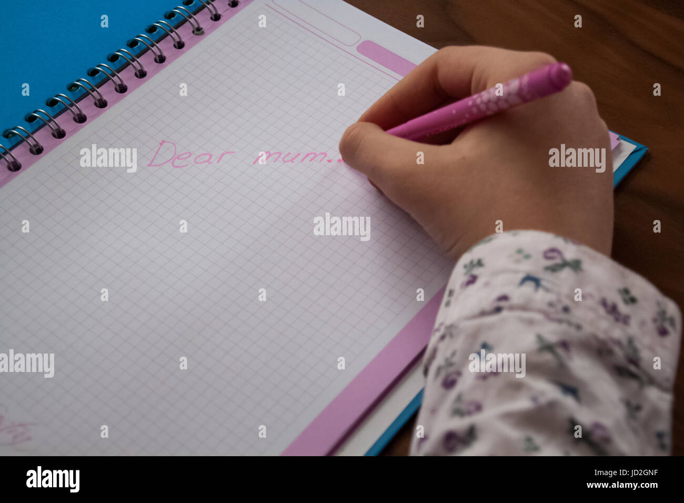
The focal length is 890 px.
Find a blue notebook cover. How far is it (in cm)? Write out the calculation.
Position in the image: (419, 398)
Endpoints: (367, 455), (643, 146)
Span in the image = √((643 - 367)² + (455 - 146)²) = 414 px
Real span ≈ 15.0 cm
Distance from the camera = focal length × real span / span in the image = 890 × 15.0 / 414 = 32.2 cm
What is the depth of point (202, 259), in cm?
35.1
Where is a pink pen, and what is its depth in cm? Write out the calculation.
Position in the image: (488, 102)
Endpoints: (391, 134), (572, 71)
Span in the image = √((572 - 391)² + (134 - 71)²) = 192 px
Real span ≈ 6.8 cm
Distance from the camera = focal length × real span / span in the image = 890 × 6.8 / 192 = 31.5 cm
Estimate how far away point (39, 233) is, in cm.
36.0
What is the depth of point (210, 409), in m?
0.321
